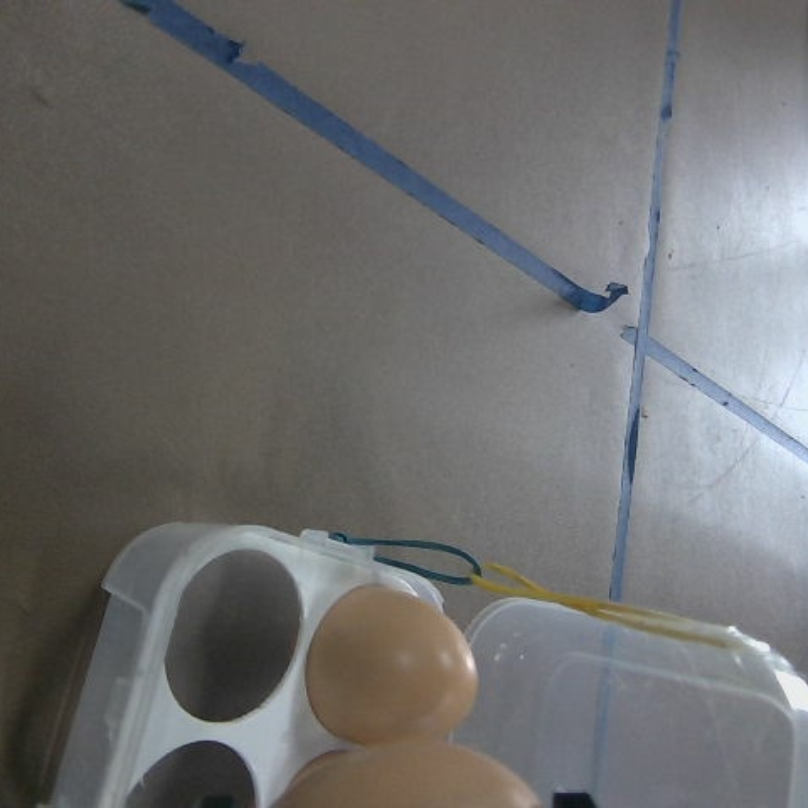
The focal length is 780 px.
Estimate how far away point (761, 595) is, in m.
0.521
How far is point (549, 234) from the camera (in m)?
0.354
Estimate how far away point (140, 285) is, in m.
0.214
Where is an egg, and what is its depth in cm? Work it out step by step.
Position in the image: (389, 665)
Opposite edges: (307, 664), (473, 664)
Apparent size = 473 − 307 = 166 px
Physical size ≈ 4.5 cm
Distance = focal length × physical size / apparent size = 780 × 4.5 / 166 = 21.1 cm
